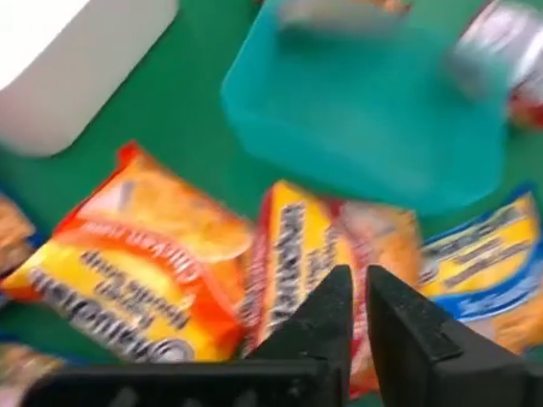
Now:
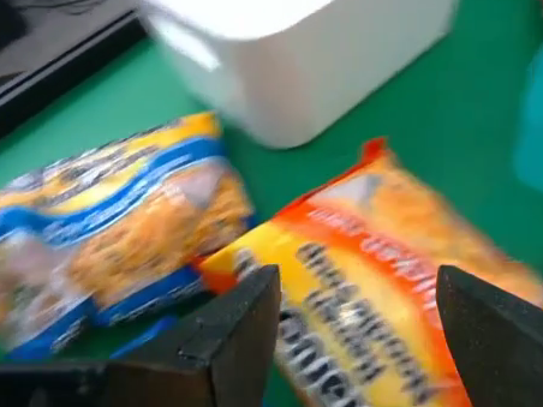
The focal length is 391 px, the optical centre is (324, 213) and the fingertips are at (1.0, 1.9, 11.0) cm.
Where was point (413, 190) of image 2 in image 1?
[161, 184]
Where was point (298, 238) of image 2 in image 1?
[78, 249]
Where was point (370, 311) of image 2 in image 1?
[139, 285]
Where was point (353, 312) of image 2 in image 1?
[129, 289]
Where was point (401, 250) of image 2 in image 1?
[155, 237]
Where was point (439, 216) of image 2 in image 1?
[181, 201]
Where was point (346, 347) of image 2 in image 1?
[129, 312]
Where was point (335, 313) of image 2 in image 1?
[117, 293]
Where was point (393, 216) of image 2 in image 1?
[146, 212]
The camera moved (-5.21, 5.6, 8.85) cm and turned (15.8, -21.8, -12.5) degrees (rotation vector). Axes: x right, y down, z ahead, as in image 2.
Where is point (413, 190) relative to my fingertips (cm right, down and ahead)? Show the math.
Same point in image 1: (161, 184)
Lens distortion: small
Without the rotation = (161, 184) rotated by (-15.8, 21.8, 12.5) degrees = (315, 275)
Disparity in x = 315 - 413 = -98 px
Pixels from centre = 315 - 324 = -9 px
Depth = (focal length * move right - pixels from centre * move ahead) / disparity = (391 * (-5.21) - (-9) * 8.85) / (-98) = (-2037.11 - (-79.65)) / (-98) = -1957.46 / (-98) = 20.0 cm
Right of the camera = (x - centre x) * depth / focal length = (413 - 324) * 20.0 / 391 = 4.6 cm
Down from the camera = (y - centre y) * depth / focal length = (190 - 213) * 20.0 / 391 = -1.2 cm
Offset = (right, down, depth) - fingertips = (4.6, -1.2, 20.0) - (1.0, 1.9, 11.0) = (3.6, -3.1, 9.0) cm
If I closed now, would that point be between the fingertips? no
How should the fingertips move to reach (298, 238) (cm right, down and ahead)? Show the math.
Same point in image 1: (78, 249)
Lens distortion: small
Without the rotation = (78, 249) rotated by (-15.8, 21.8, 12.5) degrees = (233, 315)
Disparity in y = 315 - 238 = 77 px
Pixels from centre = 315 - 213 = 102 px
Depth = (focal length * move down - pixels from centre * move ahead) / disparity = (391 * 5.6 - 102 * 8.85) / 77 = (2189.6 - 902.7) / 77 = 1286.9 / 77 = 16.7 cm
Right of the camera = (x - centre x) * depth / focal length = (298 - 324) * 16.7 / 391 = -1.1 cm
Down from the camera = (y - centre y) * depth / focal length = (238 - 213) * 16.7 / 391 = 1.1 cm
Offset = (right, down, depth) - fingertips = (-1.1, 1.1, 16.7) - (1.0, 1.9, 11.0) = (-2.1, -0.8, 5.7) cm
If I closed now, would that point be between the fingertips? no
